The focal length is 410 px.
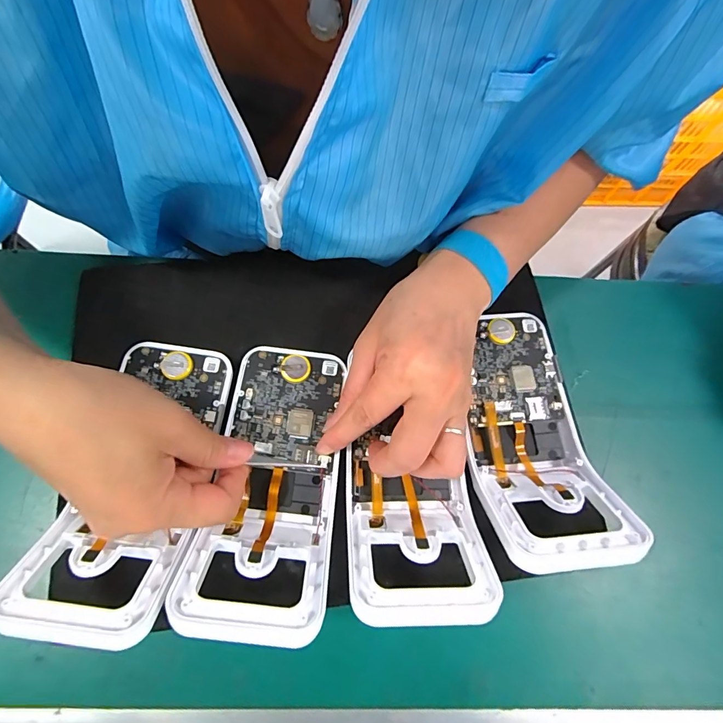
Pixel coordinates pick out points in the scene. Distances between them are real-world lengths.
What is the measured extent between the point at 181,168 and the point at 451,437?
7.61 inches

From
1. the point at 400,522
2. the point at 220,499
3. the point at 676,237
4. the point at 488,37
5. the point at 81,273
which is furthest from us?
the point at 676,237

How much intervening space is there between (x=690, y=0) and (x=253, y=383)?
278mm

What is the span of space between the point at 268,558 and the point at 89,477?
0.09 metres

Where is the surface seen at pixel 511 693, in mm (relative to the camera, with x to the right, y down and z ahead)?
(91, 201, 247)

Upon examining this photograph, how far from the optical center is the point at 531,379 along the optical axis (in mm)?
295

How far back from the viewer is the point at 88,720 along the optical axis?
0.22 meters

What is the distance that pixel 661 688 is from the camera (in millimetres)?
250

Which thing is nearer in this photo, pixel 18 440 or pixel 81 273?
pixel 18 440

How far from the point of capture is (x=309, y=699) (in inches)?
9.37

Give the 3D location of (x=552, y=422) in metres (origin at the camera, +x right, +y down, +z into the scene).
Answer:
(0.132, 0.043, 0.290)

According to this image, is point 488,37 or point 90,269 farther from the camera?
point 90,269

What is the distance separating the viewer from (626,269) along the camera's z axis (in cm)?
70.2

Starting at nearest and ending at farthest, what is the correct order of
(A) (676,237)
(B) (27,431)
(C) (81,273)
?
(B) (27,431), (C) (81,273), (A) (676,237)

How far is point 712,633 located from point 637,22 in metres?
0.35

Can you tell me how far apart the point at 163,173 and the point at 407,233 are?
0.14m

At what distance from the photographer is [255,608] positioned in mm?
197

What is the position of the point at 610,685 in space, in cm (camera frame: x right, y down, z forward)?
(15.1, 19.8, 25.0)

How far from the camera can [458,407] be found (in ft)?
0.78

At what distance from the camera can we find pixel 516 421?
0.28 metres

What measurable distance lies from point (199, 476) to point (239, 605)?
73mm

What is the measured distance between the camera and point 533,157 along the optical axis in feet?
0.83
